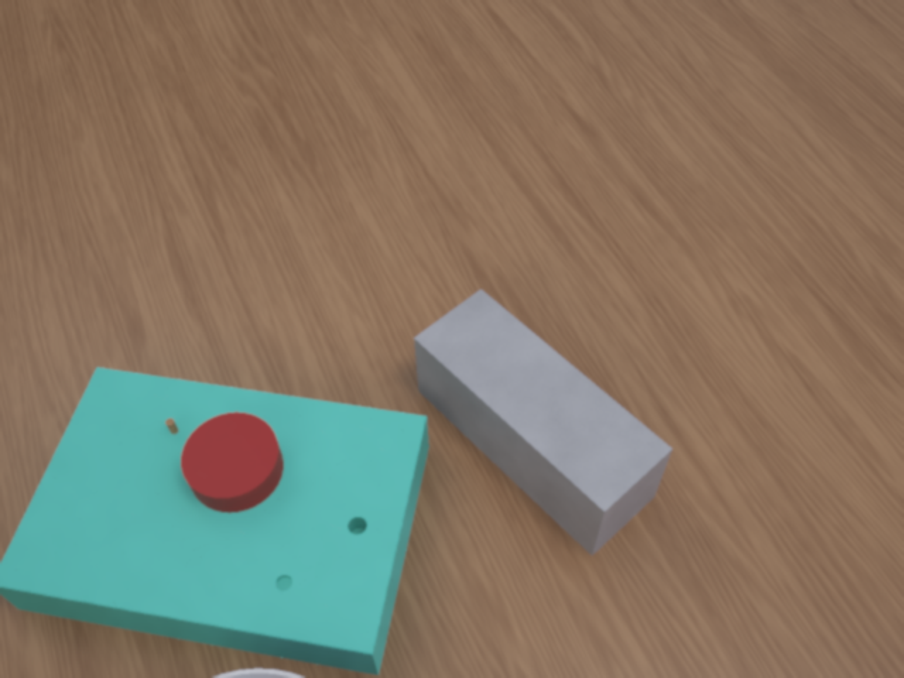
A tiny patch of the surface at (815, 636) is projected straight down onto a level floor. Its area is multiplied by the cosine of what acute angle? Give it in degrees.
about 0°
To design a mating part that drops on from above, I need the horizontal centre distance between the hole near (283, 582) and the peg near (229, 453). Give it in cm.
about 7 centimeters
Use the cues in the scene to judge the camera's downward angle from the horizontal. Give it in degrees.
about 54°
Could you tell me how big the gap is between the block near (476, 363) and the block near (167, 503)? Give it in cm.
about 2 centimeters
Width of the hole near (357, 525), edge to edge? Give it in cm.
about 1 centimeter
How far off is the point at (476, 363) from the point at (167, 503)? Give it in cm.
about 17 centimeters
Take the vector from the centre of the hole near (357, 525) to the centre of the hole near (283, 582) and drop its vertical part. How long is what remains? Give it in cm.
about 4 centimeters
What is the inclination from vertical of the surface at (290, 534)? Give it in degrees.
about 90°
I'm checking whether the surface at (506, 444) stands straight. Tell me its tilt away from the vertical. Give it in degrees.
about 0°
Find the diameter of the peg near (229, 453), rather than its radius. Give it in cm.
about 5 centimeters
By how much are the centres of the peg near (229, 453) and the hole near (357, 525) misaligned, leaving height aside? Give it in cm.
about 7 centimeters
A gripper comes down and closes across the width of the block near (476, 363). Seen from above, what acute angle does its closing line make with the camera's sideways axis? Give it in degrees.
about 41°
